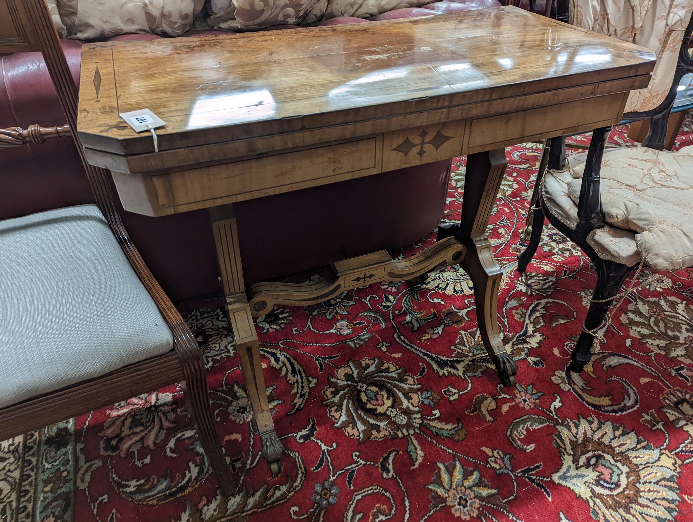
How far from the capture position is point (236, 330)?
42.6 inches

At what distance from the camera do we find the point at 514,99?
2.97ft

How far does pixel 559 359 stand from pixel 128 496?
130cm

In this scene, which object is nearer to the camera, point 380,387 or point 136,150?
point 136,150

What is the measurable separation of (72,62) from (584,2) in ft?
4.99

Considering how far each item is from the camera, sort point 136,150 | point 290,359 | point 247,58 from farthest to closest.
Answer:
point 290,359, point 247,58, point 136,150

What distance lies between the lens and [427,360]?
147 cm

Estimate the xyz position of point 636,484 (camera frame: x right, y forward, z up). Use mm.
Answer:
(724, 1147, -560)

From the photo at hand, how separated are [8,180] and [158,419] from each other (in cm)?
76

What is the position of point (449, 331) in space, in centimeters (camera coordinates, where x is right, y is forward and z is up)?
(35, 157, -24)

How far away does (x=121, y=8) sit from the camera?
1.43 metres

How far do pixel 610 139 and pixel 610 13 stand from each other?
138cm

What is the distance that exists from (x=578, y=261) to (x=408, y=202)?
75cm

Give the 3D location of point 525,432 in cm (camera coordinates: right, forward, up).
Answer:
(50, 127, -47)

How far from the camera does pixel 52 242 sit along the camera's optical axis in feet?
3.36

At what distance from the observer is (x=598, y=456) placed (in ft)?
3.96

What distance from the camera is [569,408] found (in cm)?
133

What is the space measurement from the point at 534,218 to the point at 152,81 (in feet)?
4.48

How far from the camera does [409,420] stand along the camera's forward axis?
1300 millimetres

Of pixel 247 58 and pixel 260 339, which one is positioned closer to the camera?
pixel 247 58

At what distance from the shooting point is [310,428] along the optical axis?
1.28 metres

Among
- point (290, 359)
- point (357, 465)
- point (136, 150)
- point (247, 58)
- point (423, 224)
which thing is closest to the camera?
point (136, 150)
